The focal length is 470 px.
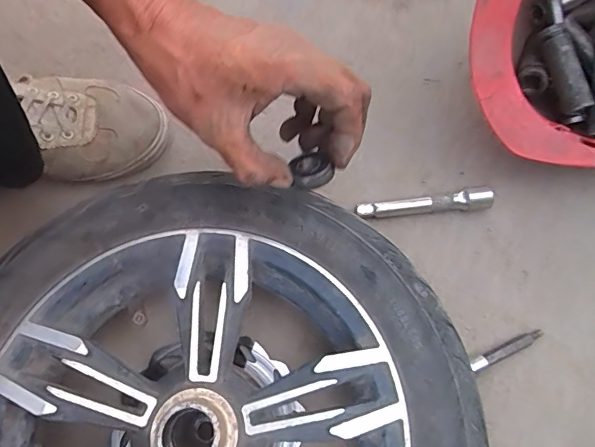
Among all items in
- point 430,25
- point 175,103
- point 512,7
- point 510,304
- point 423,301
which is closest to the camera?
point 175,103

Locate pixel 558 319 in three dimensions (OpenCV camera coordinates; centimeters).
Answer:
(22.7, 8.3, 41.1)

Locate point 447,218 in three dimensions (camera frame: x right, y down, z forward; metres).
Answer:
(0.140, -0.004, 0.442)

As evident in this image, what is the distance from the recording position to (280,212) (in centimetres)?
35.1

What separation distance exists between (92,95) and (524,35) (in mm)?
436

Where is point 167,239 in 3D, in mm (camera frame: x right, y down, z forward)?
(-96, 12, 348)

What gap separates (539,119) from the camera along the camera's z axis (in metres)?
0.40

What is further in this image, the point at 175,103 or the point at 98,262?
the point at 98,262

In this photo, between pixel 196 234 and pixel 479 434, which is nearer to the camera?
pixel 479 434

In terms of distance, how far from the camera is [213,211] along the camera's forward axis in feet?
1.15

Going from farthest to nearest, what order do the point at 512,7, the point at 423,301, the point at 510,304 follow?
1. the point at 510,304
2. the point at 512,7
3. the point at 423,301

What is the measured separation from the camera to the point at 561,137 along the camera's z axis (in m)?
0.40

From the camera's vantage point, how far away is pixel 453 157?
1.514 feet

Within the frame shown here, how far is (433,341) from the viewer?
0.32 m

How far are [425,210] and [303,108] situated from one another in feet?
0.55

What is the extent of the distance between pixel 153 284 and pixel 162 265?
1.8cm

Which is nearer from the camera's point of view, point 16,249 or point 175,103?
point 175,103

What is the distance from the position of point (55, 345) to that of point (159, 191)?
12.7 cm

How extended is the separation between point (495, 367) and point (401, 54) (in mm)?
331

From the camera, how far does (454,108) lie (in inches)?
18.53

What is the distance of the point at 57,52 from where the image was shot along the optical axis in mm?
500

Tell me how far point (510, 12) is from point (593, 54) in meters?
0.12

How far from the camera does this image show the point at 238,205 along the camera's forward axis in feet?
1.16
